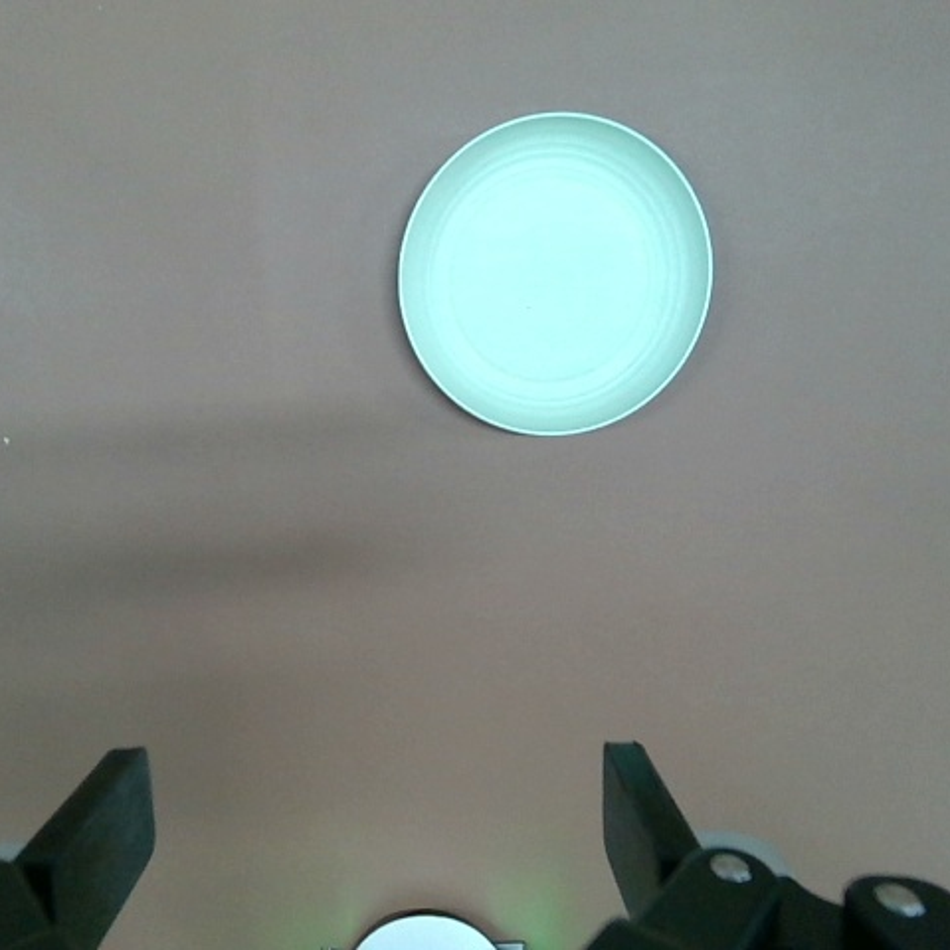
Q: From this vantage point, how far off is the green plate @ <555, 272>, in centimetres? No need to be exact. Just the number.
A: 56
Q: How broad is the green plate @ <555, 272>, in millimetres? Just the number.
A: 226
